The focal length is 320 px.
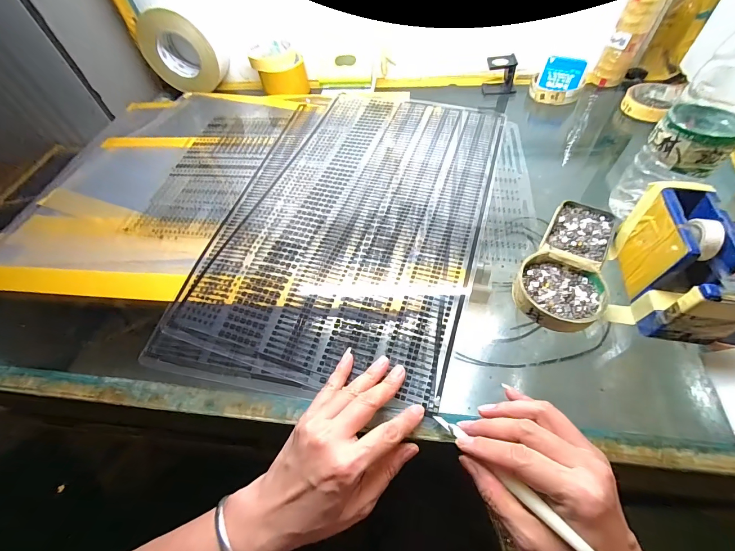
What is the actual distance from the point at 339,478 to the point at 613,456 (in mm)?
216

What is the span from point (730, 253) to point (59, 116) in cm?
134.4

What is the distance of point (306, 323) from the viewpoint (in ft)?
1.071

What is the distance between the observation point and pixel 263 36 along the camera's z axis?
64.4 centimetres

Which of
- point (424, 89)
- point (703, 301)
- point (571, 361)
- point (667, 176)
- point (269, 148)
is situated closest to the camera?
point (703, 301)

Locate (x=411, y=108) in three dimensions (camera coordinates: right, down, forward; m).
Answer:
(0.074, -0.284, 0.544)

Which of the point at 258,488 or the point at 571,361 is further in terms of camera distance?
the point at 571,361

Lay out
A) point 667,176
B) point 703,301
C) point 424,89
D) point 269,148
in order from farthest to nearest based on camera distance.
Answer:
point 424,89 > point 269,148 > point 667,176 > point 703,301

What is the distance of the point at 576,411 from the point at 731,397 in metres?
0.216

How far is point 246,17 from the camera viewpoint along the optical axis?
0.634 meters

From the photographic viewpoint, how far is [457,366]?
454mm

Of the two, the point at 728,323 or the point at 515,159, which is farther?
the point at 515,159

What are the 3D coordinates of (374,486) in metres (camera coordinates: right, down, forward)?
(0.005, 0.160, 0.242)

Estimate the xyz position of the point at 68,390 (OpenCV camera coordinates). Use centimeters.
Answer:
(-29.7, 11.4, 32.1)

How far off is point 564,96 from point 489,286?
0.347m

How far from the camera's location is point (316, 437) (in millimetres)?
232

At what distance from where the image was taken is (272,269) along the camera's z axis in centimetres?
36.4

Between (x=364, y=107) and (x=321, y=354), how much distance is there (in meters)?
0.445

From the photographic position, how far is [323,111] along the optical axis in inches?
22.22

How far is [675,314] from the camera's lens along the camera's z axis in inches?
10.13

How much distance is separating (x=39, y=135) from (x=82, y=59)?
1.088 ft

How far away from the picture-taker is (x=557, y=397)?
0.459 metres
